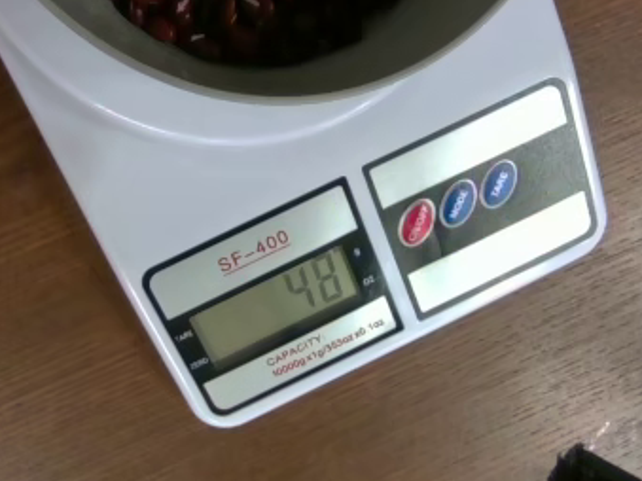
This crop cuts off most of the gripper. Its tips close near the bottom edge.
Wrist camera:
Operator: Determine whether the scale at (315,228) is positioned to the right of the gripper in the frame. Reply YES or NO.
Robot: YES
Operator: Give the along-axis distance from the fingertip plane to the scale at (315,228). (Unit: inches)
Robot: Roughly 4.0 in.
